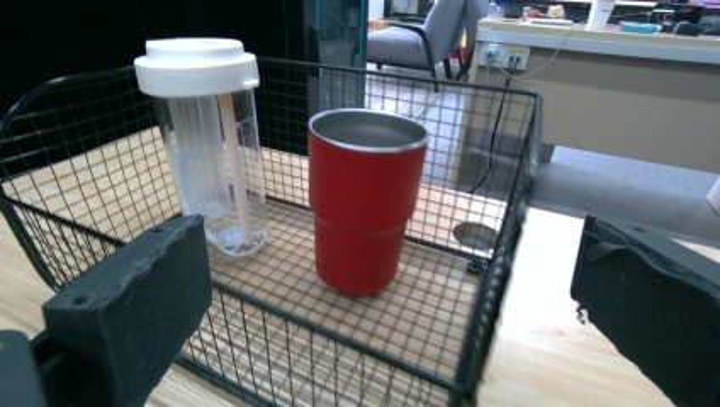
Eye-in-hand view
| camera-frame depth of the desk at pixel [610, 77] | 50.6 inches |
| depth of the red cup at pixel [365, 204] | 9.5 inches |
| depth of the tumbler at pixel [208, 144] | 10.7 inches |
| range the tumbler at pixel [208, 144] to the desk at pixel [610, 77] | 58.0 inches |
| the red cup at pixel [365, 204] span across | 2.9 inches |
